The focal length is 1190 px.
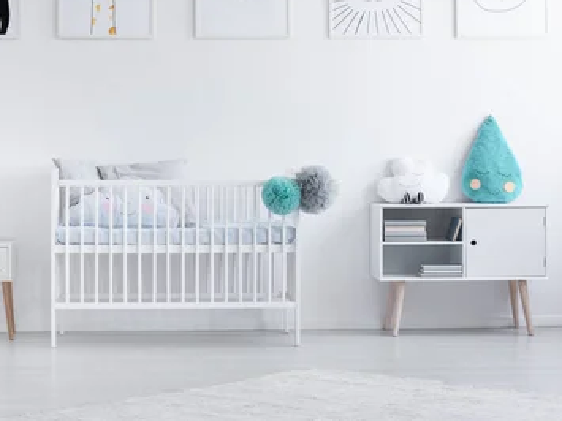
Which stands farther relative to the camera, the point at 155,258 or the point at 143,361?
the point at 155,258

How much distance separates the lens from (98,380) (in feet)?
13.2

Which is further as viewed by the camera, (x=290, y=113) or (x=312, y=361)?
(x=290, y=113)

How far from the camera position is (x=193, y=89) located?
5614 millimetres

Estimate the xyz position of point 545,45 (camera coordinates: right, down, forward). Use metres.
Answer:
(1.27, -0.80, 5.79)

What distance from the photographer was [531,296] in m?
5.79

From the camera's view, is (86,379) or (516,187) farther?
(516,187)

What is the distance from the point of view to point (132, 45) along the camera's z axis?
18.3 feet

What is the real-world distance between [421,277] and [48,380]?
2.00 meters

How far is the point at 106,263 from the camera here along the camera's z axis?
556 cm

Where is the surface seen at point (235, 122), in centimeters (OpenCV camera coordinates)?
(-22, -42, 564)

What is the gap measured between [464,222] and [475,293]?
53cm

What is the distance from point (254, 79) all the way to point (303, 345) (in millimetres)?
1357

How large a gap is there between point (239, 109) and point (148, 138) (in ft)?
1.50

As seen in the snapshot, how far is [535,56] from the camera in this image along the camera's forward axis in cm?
579

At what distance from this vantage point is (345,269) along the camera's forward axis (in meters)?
5.69

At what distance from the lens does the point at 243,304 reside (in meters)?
5.06

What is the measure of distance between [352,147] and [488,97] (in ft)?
2.31

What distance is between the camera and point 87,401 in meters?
3.58

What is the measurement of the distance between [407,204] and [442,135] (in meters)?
0.52

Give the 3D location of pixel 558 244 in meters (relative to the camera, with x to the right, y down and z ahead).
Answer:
(1.33, 0.16, 5.80)
